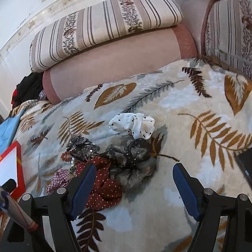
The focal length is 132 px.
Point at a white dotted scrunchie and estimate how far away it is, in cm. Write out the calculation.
Position in the image: (132, 125)
Endpoints: (108, 125), (154, 126)
Apparent span = sqrt((154 - 108)**2 + (126 - 125)**2) = 46 px
Physical span ~ 8.8 cm
Distance from the camera = focal length * physical span / apparent span = 132 * 8.8 / 46 = 25.3 cm
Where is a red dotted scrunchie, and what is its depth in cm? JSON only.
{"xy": [104, 187], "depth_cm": 17.3}
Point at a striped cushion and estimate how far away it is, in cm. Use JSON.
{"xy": [104, 25], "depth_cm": 39.4}
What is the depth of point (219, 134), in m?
0.227
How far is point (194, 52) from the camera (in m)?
0.492
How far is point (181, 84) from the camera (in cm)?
37.3
